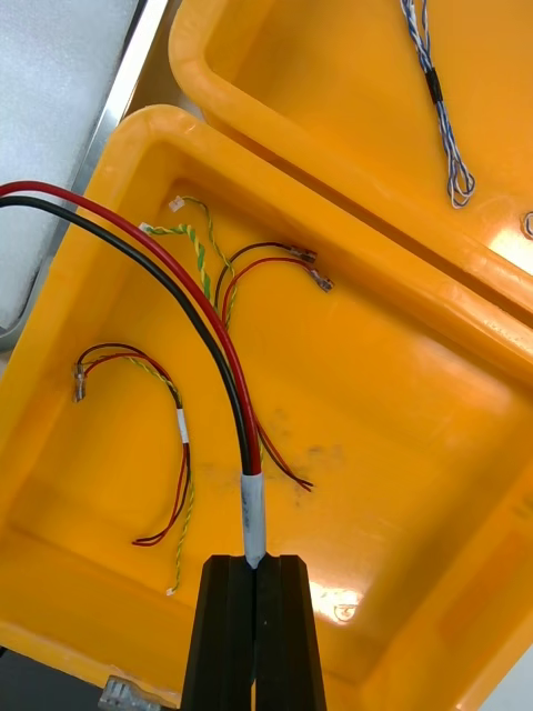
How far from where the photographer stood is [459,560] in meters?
0.318

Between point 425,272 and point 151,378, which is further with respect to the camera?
point 151,378

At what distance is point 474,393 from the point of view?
0.956ft

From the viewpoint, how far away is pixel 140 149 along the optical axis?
0.635 feet

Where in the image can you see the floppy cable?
(255, 504)

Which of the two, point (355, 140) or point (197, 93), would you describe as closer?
point (197, 93)

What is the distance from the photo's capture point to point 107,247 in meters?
0.215

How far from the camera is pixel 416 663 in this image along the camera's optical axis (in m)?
0.308

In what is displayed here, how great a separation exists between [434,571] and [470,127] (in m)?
0.301

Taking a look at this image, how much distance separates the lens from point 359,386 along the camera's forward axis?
11.33 inches

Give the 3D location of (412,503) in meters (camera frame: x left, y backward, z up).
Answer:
(-0.110, -0.308, -0.105)

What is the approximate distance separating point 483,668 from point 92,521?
0.268 m

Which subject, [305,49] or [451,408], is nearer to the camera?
[305,49]

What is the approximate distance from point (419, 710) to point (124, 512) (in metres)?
0.238

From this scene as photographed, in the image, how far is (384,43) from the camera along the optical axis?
0.796 feet

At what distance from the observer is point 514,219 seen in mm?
266

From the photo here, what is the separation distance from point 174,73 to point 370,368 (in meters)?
0.196

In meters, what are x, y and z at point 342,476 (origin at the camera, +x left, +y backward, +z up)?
(-0.059, -0.302, -0.083)
